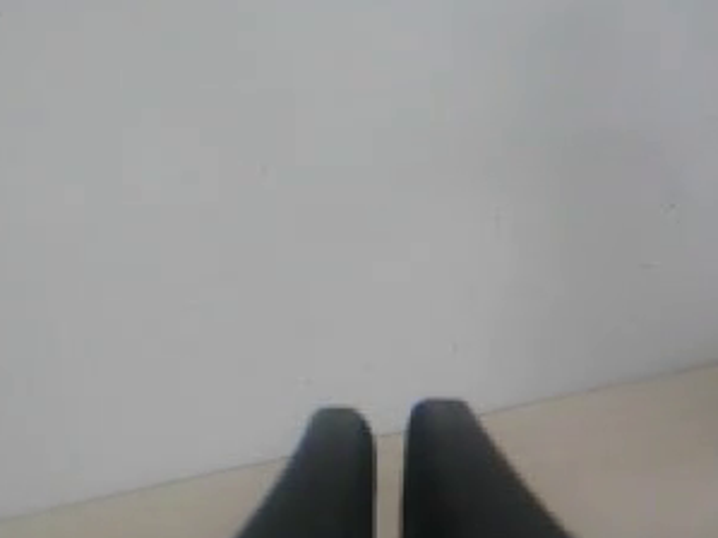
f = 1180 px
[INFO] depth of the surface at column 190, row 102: 24.8 inches
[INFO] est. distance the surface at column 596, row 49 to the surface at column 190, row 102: 8.8 inches
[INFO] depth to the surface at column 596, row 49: 25.5 inches
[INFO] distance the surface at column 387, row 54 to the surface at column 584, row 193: 5.6 inches
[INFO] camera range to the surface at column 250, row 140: 25.2 inches
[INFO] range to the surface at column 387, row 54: 24.9 inches
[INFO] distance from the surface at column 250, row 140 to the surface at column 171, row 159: 1.7 inches
